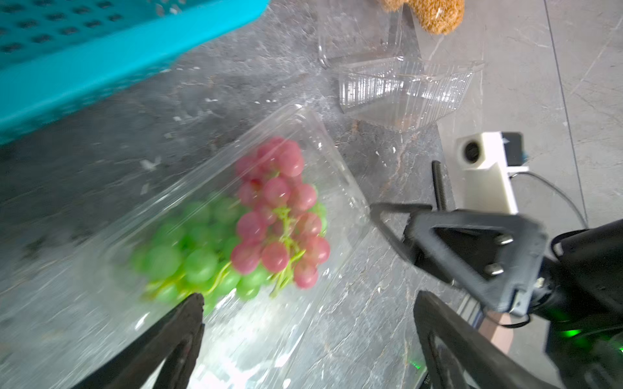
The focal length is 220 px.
**Question:** L/R offset to the teal basket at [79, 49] from the tips?
**Answer:** Estimate: 7.9 centimeters to the left.

**Question:** What's the along-axis gap between the gripper tips and the teal basket?
**Answer:** 2.3 centimeters more.

**Question:** Determine the vertical component, in the gripper camera image, of the teal basket's offset from the gripper's pointing line.
**Answer:** Around 9.4 centimeters up, I think.

